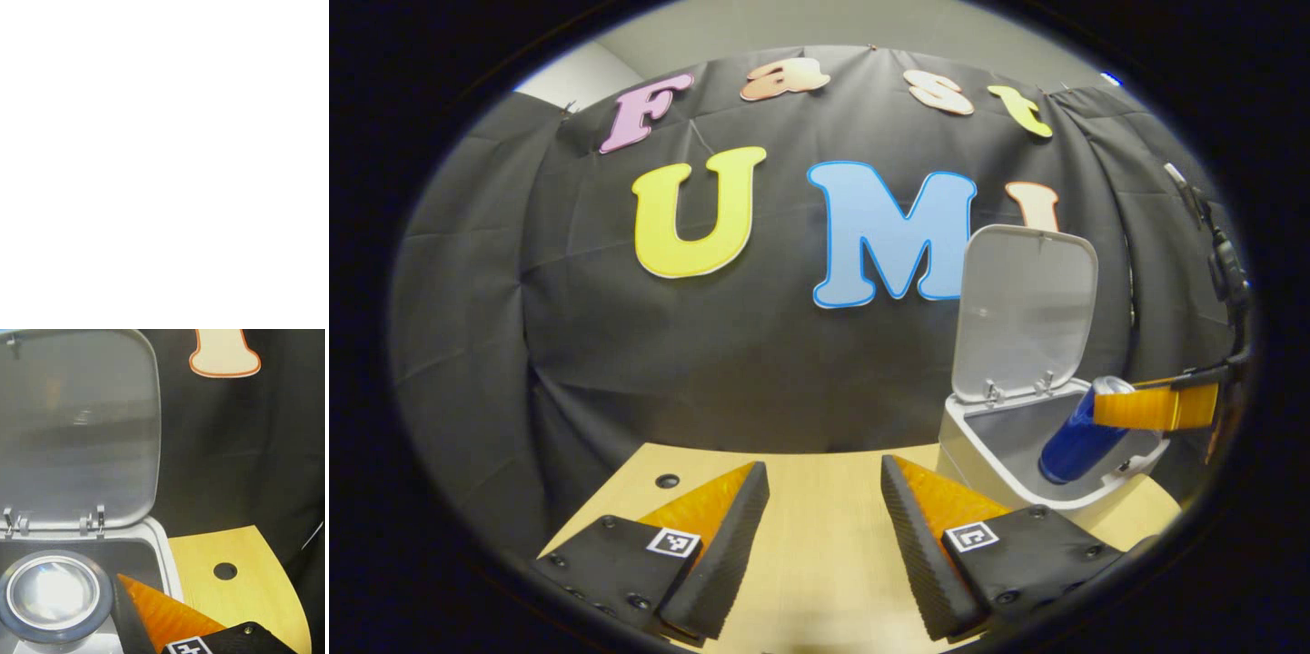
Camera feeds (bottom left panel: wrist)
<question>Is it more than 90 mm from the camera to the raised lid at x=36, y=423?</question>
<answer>Yep</answer>
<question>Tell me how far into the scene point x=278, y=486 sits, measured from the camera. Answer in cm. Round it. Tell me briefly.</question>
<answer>The range from the camera to point x=278, y=486 is 67 cm.</answer>
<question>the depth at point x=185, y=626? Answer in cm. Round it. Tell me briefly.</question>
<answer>In camera coordinates, point x=185, y=626 has a depth of 10 cm.</answer>
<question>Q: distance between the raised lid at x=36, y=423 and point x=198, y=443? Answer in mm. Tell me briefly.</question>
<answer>Point x=198, y=443 lies at a distance from the raised lid at x=36, y=423 of about 411 mm.</answer>
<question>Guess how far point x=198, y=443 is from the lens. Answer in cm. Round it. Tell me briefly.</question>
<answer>Point x=198, y=443 sits 55 cm from the camera.</answer>
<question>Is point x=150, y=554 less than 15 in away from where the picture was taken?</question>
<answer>Yep</answer>
